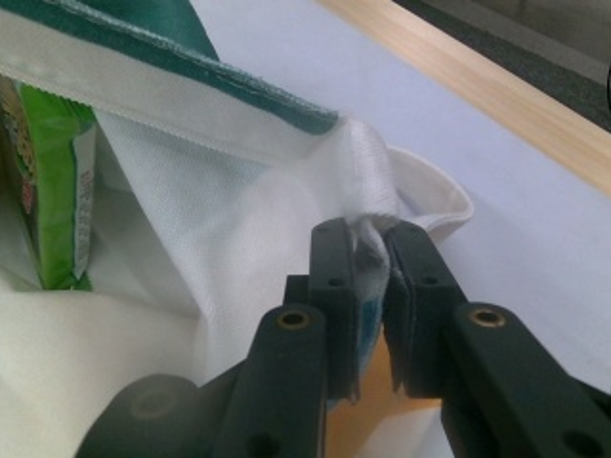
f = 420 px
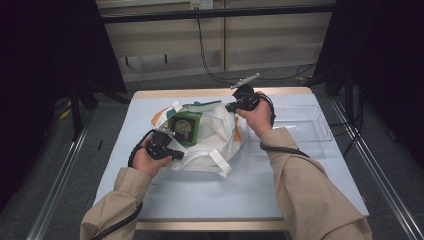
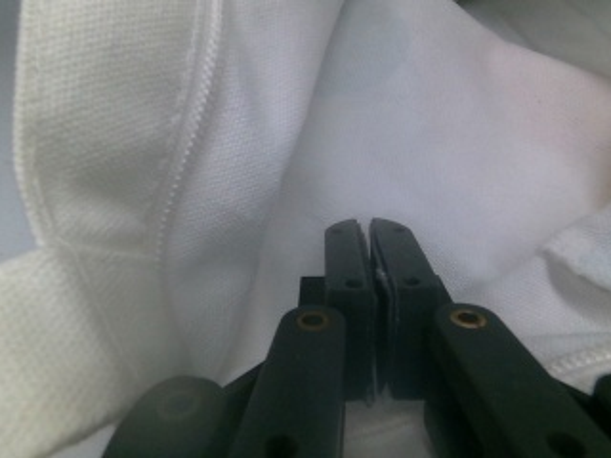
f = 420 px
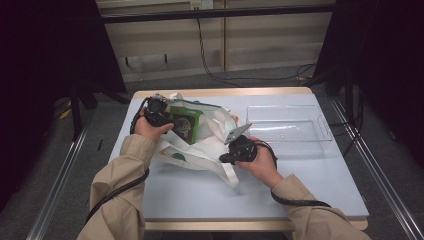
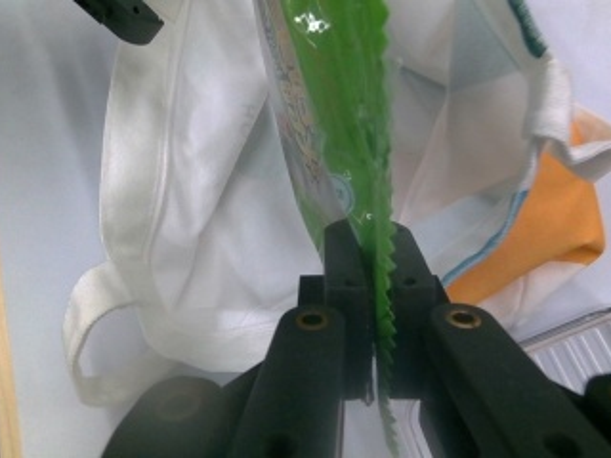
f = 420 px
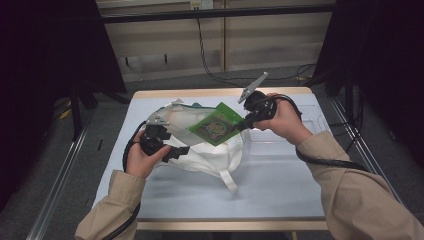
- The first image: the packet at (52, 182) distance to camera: 17.3 centimeters.
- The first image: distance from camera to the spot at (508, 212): 22.5 centimeters.
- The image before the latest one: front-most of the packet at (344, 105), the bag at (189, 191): The packet.
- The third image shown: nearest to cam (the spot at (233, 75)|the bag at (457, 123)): The spot at (233, 75).
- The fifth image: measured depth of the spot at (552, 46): 30.3 centimeters.
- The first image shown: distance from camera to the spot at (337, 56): 29.8 centimeters.
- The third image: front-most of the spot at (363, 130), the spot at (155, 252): The spot at (155, 252).
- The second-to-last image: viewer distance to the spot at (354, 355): 7.9 centimeters.
